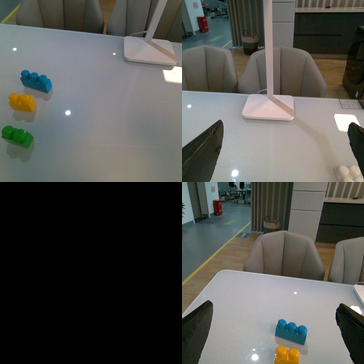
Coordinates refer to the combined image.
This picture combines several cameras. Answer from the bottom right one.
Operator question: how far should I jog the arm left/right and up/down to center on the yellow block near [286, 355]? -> Right 59 millimeters, down 297 millimeters
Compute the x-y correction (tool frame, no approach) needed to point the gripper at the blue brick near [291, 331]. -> Right 85 millimeters, down 302 millimeters
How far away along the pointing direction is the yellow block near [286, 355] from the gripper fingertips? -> Approximately 151 millimeters
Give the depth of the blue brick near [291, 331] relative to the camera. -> Approximately 450 millimeters
